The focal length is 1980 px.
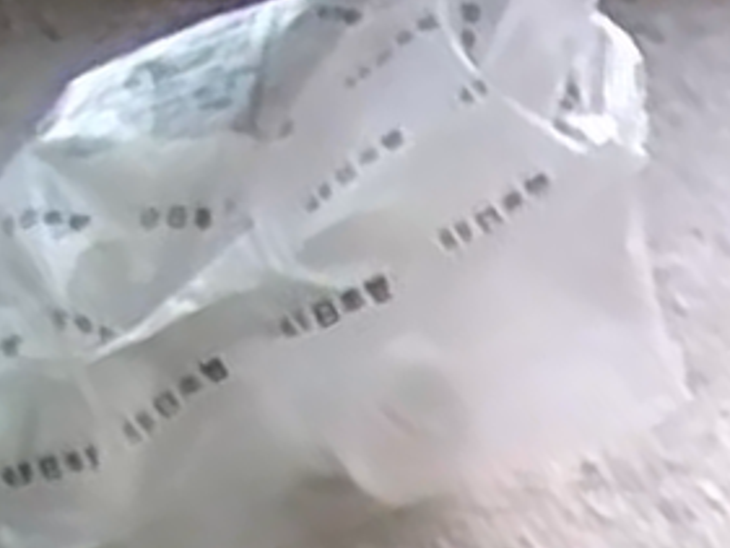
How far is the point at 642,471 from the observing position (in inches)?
19.26

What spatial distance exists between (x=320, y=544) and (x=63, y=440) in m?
0.070

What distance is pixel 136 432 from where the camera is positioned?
0.426m

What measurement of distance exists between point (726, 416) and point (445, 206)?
0.391ft

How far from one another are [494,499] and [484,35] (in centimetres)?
11.2

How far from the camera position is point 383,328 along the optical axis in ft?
1.381

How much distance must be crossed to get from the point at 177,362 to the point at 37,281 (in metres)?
0.054

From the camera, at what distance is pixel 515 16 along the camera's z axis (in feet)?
1.515

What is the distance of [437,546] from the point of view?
470 millimetres

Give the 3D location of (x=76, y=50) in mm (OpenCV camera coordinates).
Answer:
(-96, -75, 657)

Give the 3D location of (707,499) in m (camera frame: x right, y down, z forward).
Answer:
(0.083, 0.055, 0.485)

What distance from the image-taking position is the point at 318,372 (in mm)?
428

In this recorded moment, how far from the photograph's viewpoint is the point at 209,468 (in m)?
0.435

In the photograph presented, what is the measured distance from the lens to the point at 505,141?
0.430m

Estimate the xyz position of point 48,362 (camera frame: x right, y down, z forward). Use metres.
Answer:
(-0.072, 0.020, 0.447)

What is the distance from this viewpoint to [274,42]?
1.515ft
